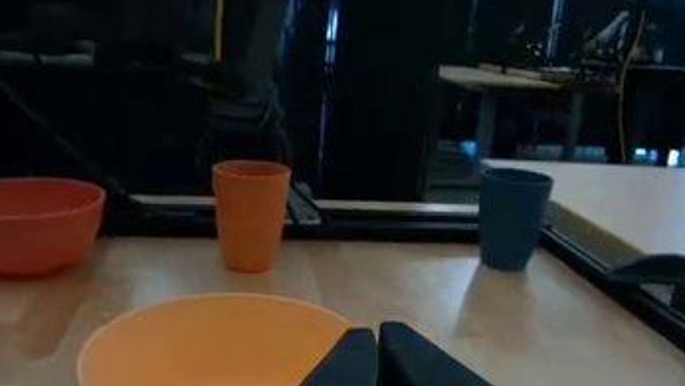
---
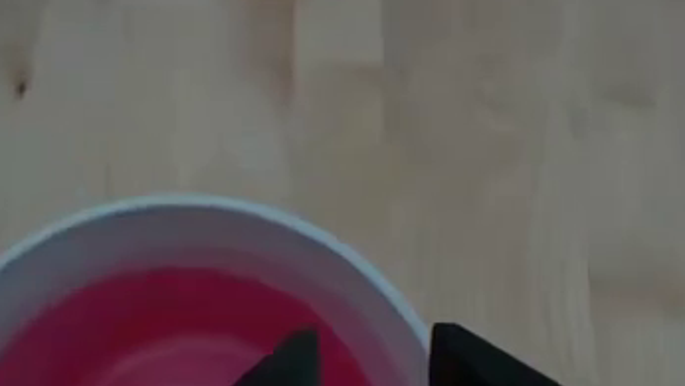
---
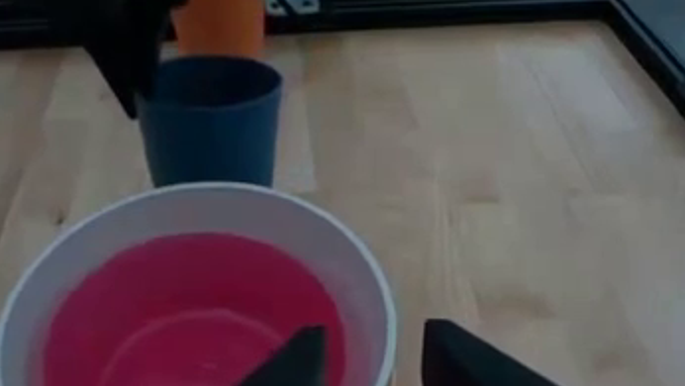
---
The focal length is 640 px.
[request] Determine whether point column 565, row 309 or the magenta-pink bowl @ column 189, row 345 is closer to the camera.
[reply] the magenta-pink bowl @ column 189, row 345
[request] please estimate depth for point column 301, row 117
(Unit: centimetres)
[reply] around 53 cm
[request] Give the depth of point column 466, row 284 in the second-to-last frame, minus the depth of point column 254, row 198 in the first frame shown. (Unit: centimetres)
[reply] -36 cm
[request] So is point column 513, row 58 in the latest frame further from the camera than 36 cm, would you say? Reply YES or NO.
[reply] YES
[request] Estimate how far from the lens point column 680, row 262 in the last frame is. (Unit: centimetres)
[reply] around 42 cm
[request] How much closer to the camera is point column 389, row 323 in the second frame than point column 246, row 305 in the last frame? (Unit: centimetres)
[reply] 14 cm
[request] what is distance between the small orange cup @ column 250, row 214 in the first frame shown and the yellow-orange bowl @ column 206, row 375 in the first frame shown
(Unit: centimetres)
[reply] around 23 cm
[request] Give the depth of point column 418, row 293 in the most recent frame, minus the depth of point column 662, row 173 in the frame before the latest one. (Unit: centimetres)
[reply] 11 cm
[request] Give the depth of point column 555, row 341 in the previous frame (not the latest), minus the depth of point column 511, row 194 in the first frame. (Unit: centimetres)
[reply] -44 cm
